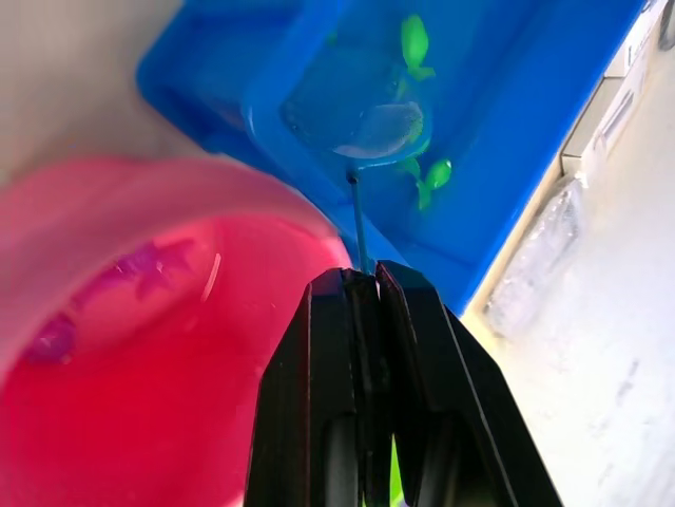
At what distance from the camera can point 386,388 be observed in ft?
0.212

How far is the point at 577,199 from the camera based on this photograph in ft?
1.746

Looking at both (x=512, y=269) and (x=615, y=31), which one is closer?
(x=615, y=31)

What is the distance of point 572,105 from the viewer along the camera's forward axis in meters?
0.255

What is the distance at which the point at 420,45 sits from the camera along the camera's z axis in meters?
0.208

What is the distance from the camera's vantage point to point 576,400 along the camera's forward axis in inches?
23.15

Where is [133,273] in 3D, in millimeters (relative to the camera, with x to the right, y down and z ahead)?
(-73, 8, 148)

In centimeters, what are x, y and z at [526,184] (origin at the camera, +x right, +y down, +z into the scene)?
(11.4, -4.0, 24.7)

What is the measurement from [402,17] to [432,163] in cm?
9.3

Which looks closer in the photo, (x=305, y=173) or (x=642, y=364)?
(x=305, y=173)

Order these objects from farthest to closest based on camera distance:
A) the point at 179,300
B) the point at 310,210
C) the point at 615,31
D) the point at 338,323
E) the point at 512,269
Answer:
the point at 512,269 → the point at 615,31 → the point at 179,300 → the point at 310,210 → the point at 338,323

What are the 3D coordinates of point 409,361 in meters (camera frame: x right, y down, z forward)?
(0.011, 0.017, 0.061)

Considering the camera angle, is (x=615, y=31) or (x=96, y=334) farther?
(x=615, y=31)

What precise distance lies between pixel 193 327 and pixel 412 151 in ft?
0.366

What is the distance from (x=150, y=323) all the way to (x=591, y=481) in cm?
64.7

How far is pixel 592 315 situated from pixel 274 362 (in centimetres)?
66.8

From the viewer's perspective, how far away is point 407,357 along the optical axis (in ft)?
0.204

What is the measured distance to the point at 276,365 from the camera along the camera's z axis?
6.3 cm

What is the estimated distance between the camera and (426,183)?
0.878 ft

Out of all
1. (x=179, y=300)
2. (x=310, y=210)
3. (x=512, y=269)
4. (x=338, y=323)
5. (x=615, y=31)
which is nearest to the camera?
(x=338, y=323)

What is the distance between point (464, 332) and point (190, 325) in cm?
12.3

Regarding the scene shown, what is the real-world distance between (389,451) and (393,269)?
33 millimetres

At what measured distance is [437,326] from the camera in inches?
2.59
